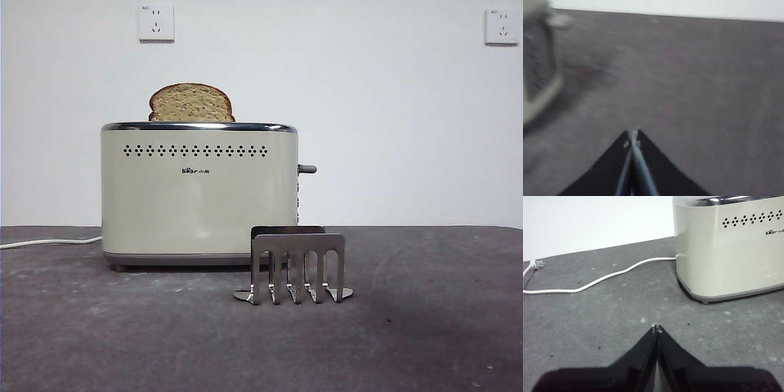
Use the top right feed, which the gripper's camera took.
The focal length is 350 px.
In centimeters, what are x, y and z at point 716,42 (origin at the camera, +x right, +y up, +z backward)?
(12.1, 10.6, -66.6)

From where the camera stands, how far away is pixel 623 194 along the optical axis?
0.334ft

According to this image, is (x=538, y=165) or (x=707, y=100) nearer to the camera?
(x=538, y=165)

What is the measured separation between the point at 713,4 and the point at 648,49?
0.210 meters

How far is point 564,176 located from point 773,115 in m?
0.278

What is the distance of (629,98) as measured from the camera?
508mm

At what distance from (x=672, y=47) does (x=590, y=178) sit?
0.573 meters

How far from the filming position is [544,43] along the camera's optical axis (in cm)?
42.0

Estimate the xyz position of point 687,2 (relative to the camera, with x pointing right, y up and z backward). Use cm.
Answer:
(7.6, 21.1, -75.8)

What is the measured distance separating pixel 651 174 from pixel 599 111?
0.391 m

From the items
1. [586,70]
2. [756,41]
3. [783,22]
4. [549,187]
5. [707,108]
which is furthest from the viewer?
[783,22]

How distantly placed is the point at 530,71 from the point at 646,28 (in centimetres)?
36.9

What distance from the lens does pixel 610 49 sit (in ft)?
2.118

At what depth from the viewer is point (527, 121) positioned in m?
0.422

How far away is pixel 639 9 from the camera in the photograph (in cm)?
78.8

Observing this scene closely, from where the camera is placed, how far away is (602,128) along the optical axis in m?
0.450

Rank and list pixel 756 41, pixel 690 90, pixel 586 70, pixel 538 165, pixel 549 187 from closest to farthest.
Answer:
pixel 549 187
pixel 538 165
pixel 690 90
pixel 586 70
pixel 756 41

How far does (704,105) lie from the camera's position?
493 millimetres

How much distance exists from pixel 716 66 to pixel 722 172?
24.1 cm

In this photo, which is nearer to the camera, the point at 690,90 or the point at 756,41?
the point at 690,90

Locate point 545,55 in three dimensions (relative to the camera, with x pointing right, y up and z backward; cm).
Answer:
(-13.7, 5.3, -42.9)

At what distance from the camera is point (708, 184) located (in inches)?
14.69

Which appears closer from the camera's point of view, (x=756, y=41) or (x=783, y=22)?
(x=756, y=41)
